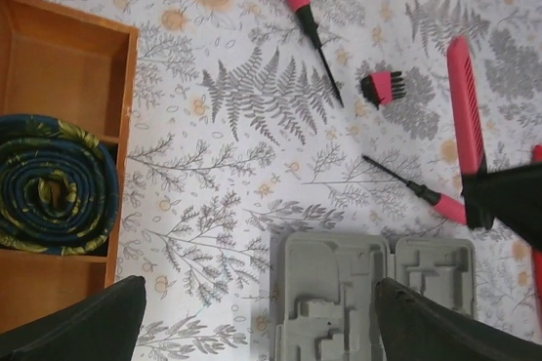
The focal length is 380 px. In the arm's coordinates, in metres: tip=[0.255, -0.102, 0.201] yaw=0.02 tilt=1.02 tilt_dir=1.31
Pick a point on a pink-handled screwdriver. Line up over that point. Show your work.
Pink-handled screwdriver: pixel (448, 207)
Where the gripper would land: (169, 275)
Offset right in the image ~ 0.314 m
Offset up in the image ~ 0.076 m
Image right, in the arm's axes = (cos(yaw), sin(yaw)) = (cos(0.02), sin(0.02)) = (1.000, 0.020)
Image up, in the arm's axes = (-sin(yaw), cos(yaw)) = (-0.020, 1.000)
Move = offset right * image right + offset up * image up = 0.314 * (1.000, 0.020) + 0.076 * (-0.020, 1.000) = (0.312, 0.082) m
Goal = tip + move = (0.255, -0.102) + (0.312, 0.082) = (0.567, -0.020) m
Distance to move = sqrt(0.312**2 + 0.082**2) = 0.323 m
Lined up before moving (within 0.02 m)? 0.323 >= 0.02, so no
